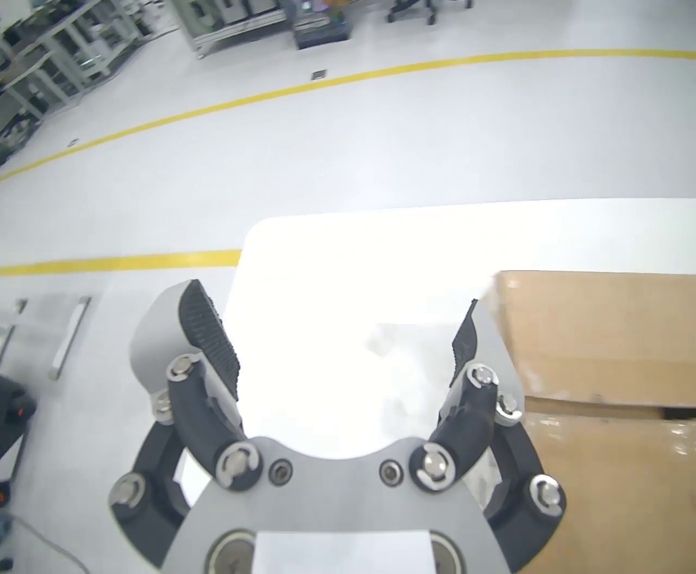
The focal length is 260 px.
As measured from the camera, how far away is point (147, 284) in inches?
55.80

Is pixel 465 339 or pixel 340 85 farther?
pixel 340 85

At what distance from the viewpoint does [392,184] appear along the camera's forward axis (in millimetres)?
1315

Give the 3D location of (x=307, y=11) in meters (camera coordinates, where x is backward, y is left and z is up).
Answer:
(-1.879, 0.254, 2.175)

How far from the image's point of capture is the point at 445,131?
137.9 centimetres

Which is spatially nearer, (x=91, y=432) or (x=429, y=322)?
(x=429, y=322)

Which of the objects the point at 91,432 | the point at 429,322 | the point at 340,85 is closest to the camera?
the point at 429,322

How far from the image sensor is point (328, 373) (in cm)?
40.8

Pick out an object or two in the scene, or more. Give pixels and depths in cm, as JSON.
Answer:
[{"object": "box", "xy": [597, 338], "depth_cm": 20.2}]

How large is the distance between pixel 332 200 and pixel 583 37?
2.03 metres

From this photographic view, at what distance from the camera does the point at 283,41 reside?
224.1 centimetres

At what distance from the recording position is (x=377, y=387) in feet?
1.26

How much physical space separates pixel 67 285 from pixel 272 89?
2.00 metres

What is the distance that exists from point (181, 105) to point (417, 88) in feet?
6.66

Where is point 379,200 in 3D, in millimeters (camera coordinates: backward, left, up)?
(-1295, -200, 447)

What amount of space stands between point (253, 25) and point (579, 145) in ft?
9.34

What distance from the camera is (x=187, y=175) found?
1741 millimetres

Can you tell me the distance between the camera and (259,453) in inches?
2.37
